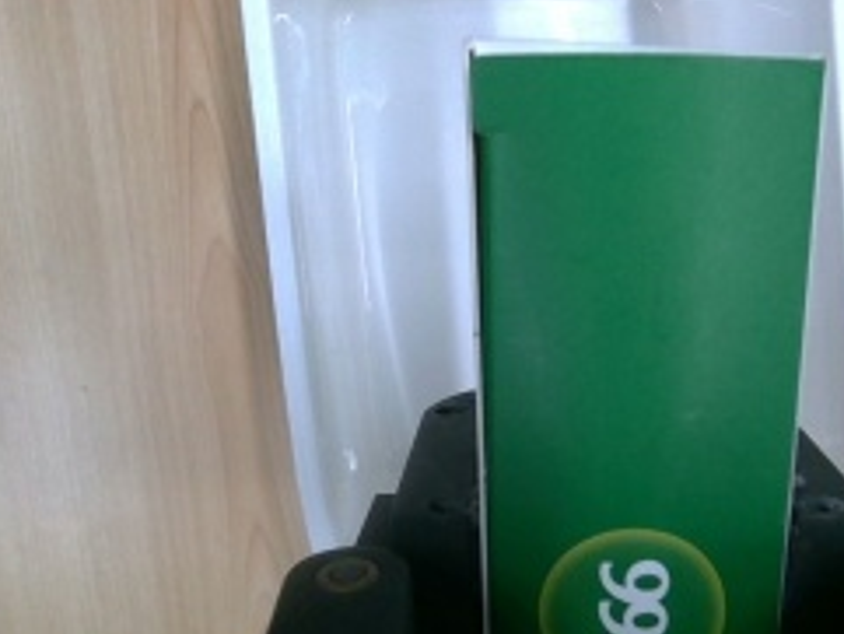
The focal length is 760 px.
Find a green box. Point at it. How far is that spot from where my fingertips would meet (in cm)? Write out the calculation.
Where the fingertips would meet: pixel (598, 457), depth ≈ 11.2 cm
Green box: pixel (646, 152), depth ≈ 6.4 cm
Ahead = object depth - fingertip depth = 6.4 - 11.2 = -4.8 cm
Right of the fingertips ≈ 0.0 cm
Down from the fingertips ≈ -2.8 cm
Straight-line distance = √(ahead² + right² + down²) = √((-4.8)² + 0.0² + (-2.8)²) = 5.6 cm
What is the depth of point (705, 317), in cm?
6.7
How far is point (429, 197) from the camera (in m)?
0.34
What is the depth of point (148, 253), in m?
0.33
